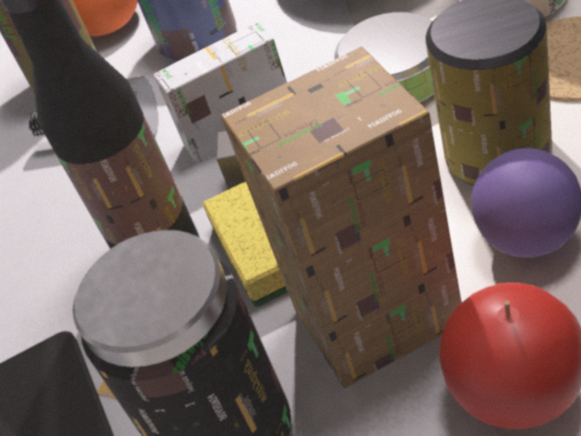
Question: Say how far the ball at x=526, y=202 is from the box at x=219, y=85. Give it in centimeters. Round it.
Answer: Close to 26 cm.

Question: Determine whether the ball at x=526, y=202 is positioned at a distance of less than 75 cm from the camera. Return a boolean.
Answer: True

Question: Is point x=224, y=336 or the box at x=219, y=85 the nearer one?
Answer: The closer one is point x=224, y=336.

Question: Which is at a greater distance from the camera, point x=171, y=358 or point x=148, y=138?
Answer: Probably point x=148, y=138.

